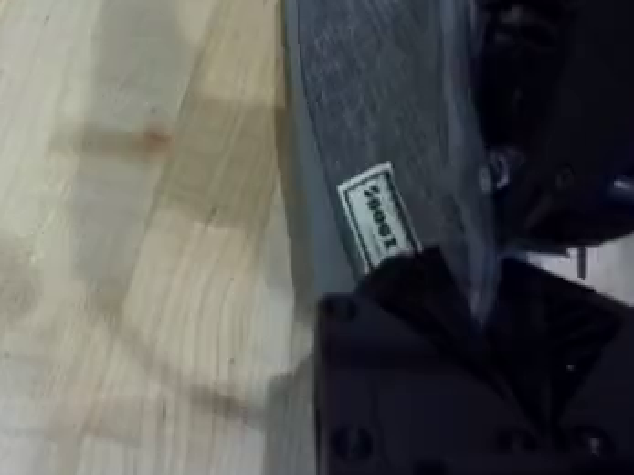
- How far from the camera would you say the point at x=331, y=159 is? Use meters. Reply in plain English.
- Somewhere near 0.234 meters.
- What distance is the point at x=443, y=455 from the camera at? Use meters. Reply in plain English.
- Estimated at 0.120 meters.
- Compute the depth of the point at x=289, y=410 in camera coordinates. Use meters. Reply in plain English.
- It's 0.229 meters away.
- Tell me if the point at x=585, y=377 is nearer to the camera than 0.24 meters. Answer yes or no.
- Yes
- Estimate, in the real 3D scene, the distance from the point at x=331, y=159 to the point at x=221, y=358. Use meters. Reply in plain English.
- That's roughly 0.080 meters.
- depth of the point at x=30, y=391
Use meters. Reply in plain English.
- 0.218 meters, roughly.
